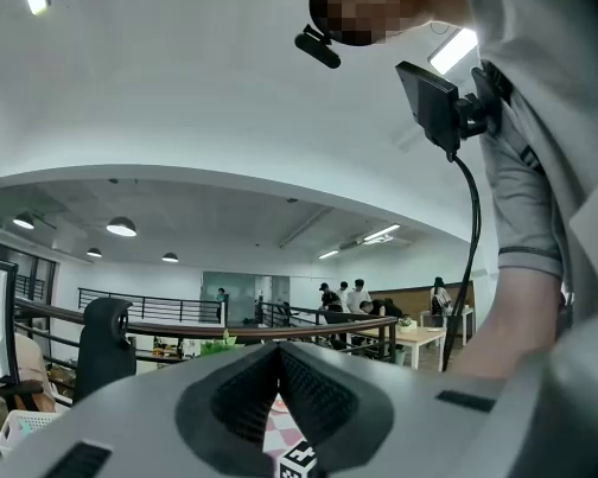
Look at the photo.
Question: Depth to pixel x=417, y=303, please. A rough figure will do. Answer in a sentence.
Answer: The distance between the lens and pixel x=417, y=303 is 435 cm.

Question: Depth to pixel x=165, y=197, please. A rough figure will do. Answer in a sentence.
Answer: The distance between the lens and pixel x=165, y=197 is 349 cm.

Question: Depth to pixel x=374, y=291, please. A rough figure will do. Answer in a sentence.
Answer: The distance between the lens and pixel x=374, y=291 is 537 cm.

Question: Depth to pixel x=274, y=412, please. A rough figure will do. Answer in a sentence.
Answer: The distance between the lens and pixel x=274, y=412 is 54 cm.

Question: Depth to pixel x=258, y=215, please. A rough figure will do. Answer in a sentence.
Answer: The distance between the lens and pixel x=258, y=215 is 459 cm.

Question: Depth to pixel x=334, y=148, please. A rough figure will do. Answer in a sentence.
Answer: The distance between the lens and pixel x=334, y=148 is 200 cm.

